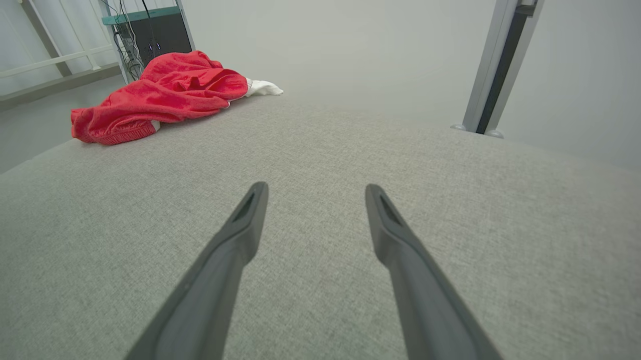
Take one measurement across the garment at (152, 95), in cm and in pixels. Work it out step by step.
Actual span ≈ 25.1 cm
Edge pixels: (71, 121), (234, 70)
Span in pixels = √((234 - 71)² + (121 - 70)²) = 171 px
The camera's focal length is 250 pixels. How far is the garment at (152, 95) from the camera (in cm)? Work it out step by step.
Depth = focal length × actual span / span in pixels = 250 × 25.1 / 171 = 36.7 cm
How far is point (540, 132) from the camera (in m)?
0.492
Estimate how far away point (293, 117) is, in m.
0.364
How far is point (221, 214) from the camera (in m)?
0.204
